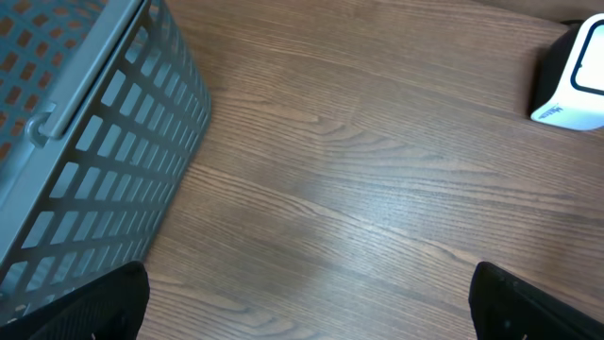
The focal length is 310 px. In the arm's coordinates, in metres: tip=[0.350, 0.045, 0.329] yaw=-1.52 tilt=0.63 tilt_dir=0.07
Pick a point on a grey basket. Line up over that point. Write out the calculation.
Grey basket: at (97, 155)
Spot straight below the gripper: (305, 238)
Gap right in the image ≈ -0.157 m
Gap up in the image ≈ 0.067 m
Image right, in the arm's axes = (cos(yaw), sin(yaw)) = (cos(-1.52), sin(-1.52)) = (0.051, -0.999)
Image up, in the arm's axes = (-sin(yaw), cos(yaw)) = (0.999, 0.051)
Move = gap right × image right + gap up × image up = -0.157 × (0.051, -0.999) + 0.067 × (0.999, 0.051) = (0.059, 0.160) m
New position = tip + move = (0.350, 0.045) + (0.059, 0.160) = (0.409, 0.205) m
Distance to move = √(0.059² + 0.160²) = 0.171 m
Already lined up (within 0.02 m)? 0.171 ≥ 0.02, so no
